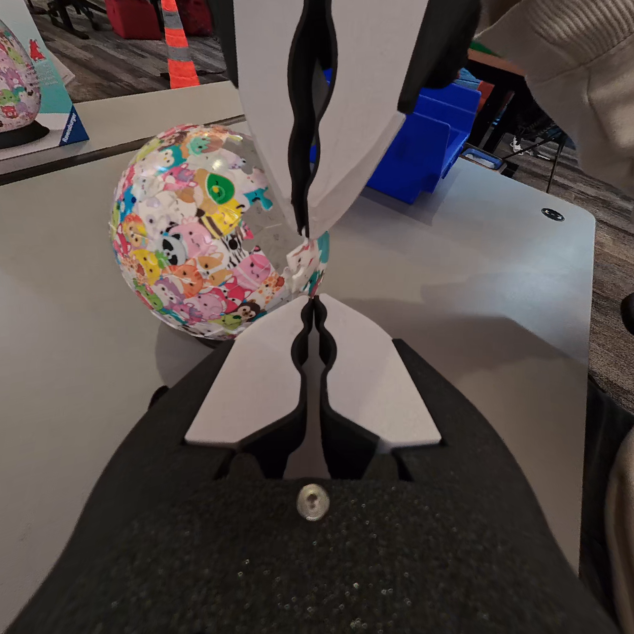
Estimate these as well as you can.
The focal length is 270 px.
Which is at a greater distance from the camera, point 198,72 or the grey table at 446,274?
Answer: point 198,72
In three-dimensional space, how far apart are point 461,343 and the grey table at 446,274?
Answer: 9.1 cm
Which is closer to where the photo was taken from, point 558,344 or point 157,532?
Answer: point 157,532
How far off is point 602,566 from whoever took this picture?
Answer: 21.8 cm
